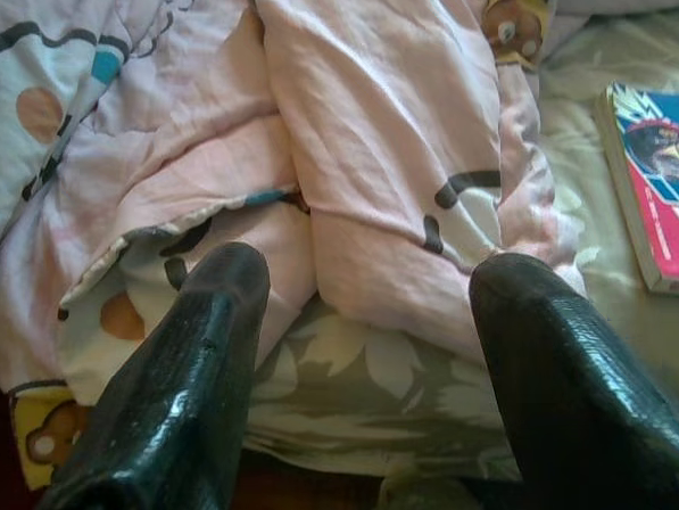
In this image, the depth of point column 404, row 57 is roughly 25 centimetres.
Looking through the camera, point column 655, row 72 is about 34 centimetres away.
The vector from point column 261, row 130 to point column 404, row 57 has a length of 9 centimetres.
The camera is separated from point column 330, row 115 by 23 centimetres.
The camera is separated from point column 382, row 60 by 24 centimetres.
